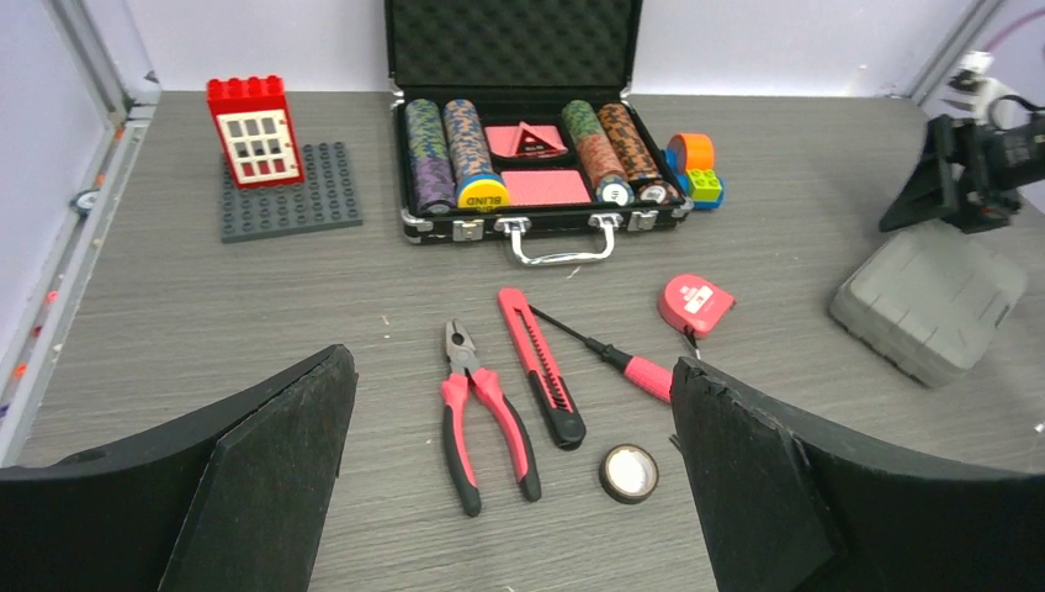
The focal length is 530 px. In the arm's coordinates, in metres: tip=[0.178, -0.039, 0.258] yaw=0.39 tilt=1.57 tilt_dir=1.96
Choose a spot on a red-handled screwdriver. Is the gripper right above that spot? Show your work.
Red-handled screwdriver: at (640, 370)
Spot straight below the gripper: (468, 576)
Error right in the picture: about 0.132 m
Error up in the picture: about 0.155 m
Picture right, in the arm's axes = (cos(yaw), sin(yaw)) = (cos(0.39), sin(0.39)) = (0.925, 0.380)
Picture up, in the arm's axes = (-sin(yaw), cos(yaw)) = (-0.380, 0.925)
Move = error right * picture right + error up * picture up = 0.132 * (0.925, 0.380) + 0.155 * (-0.380, 0.925) = (0.063, 0.194) m
Target = tip + move = (0.178, -0.039) + (0.063, 0.194) = (0.241, 0.155) m
Distance to move = sqrt(0.063^2 + 0.194^2) = 0.204 m
Lined up (within 0.02 m)? 0.204 >= 0.02, so no
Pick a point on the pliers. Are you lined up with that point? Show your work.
Pliers: at (470, 375)
Spot straight below the gripper: (468, 576)
Error right in the picture: about -0.007 m
Error up in the picture: about 0.143 m
Picture right, in the arm's axes = (cos(yaw), sin(yaw)) = (cos(0.39), sin(0.39)) = (0.925, 0.380)
Picture up, in the arm's axes = (-sin(yaw), cos(yaw)) = (-0.380, 0.925)
Move = error right * picture right + error up * picture up = -0.007 * (0.925, 0.380) + 0.143 * (-0.380, 0.925) = (-0.061, 0.130) m
Target = tip + move = (0.178, -0.039) + (-0.061, 0.130) = (0.117, 0.091) m
Distance to move = sqrt((-0.061)^2 + 0.130^2) = 0.144 m
Lined up (within 0.02 m)? 0.144 >= 0.02, so no
